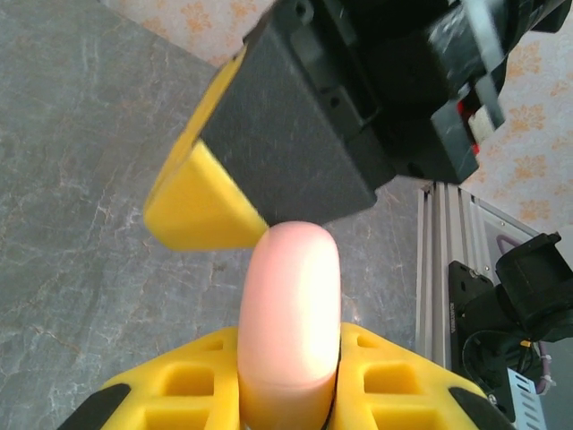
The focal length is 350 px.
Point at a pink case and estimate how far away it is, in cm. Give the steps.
Position in the image: (288, 322)
Opposite edges: (238, 326), (340, 326)
Apparent size = 340 - 238 = 102 px
Physical size ~ 2.0 cm
Depth = focal length * physical size / apparent size = 350 * 2.0 / 102 = 6.9 cm
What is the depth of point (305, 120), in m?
0.094
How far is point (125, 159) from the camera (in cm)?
39.6
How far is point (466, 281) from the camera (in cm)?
48.3
